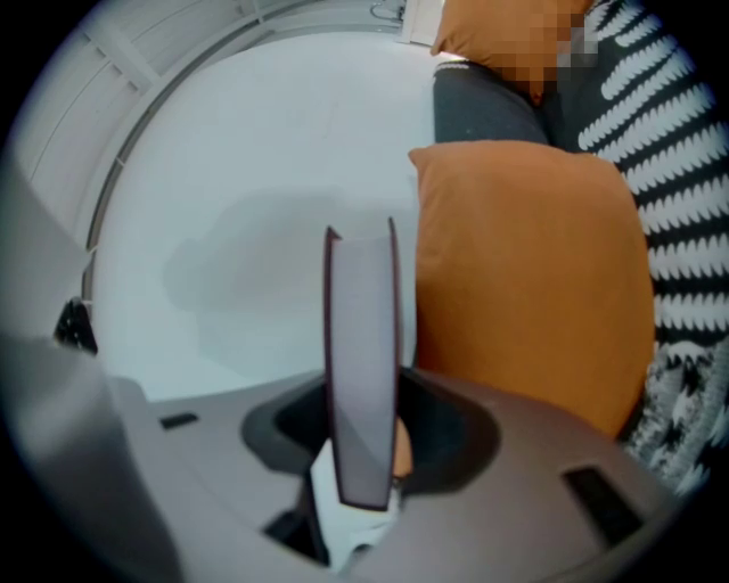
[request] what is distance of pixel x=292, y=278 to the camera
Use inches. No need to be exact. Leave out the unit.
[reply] 14
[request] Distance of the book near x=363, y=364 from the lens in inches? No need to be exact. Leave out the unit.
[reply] 3
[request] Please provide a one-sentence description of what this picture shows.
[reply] A wide-angle view from a gripper shows a book with a dark cover held upright over a white surface, beside orange cushions and a black-and-white patterned textile.
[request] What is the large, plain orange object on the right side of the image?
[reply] It is a cushion.
